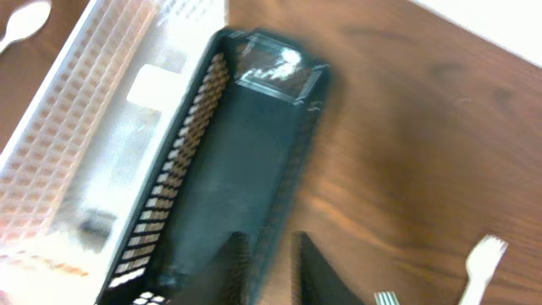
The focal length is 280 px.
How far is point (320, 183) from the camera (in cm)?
33.9
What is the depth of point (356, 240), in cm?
32.6
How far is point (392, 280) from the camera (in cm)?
31.8
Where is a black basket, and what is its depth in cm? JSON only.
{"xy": [218, 191], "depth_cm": 32.6}
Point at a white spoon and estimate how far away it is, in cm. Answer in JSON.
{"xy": [27, 20], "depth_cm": 36.7}
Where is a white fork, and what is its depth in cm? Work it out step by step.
Pixel: (488, 251)
Opposite edges: (466, 265), (491, 277)
Size in pixels = sqrt((491 - 466)**2 + (277 - 265)**2) = 28 px
Real size ~ 3.2 cm
Distance from the camera = focal length * real size / size in pixels = 280 * 3.2 / 28 = 32.0 cm
